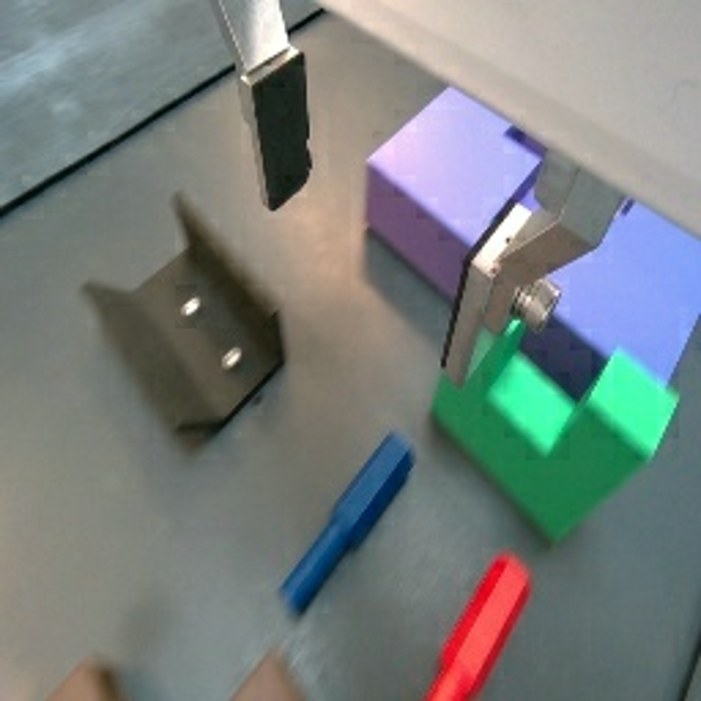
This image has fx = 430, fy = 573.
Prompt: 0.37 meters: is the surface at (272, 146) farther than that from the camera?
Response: No.

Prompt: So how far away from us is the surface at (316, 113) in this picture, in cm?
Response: Maybe 44.8 centimeters.

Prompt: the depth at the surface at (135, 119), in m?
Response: It's roughly 0.429 meters from the lens.

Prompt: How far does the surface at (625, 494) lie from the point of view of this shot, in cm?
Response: I'd estimate 27.7 centimeters.

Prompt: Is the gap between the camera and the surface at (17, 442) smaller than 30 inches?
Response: Yes.

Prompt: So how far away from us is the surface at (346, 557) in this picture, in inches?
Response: It's 10.2 inches away.

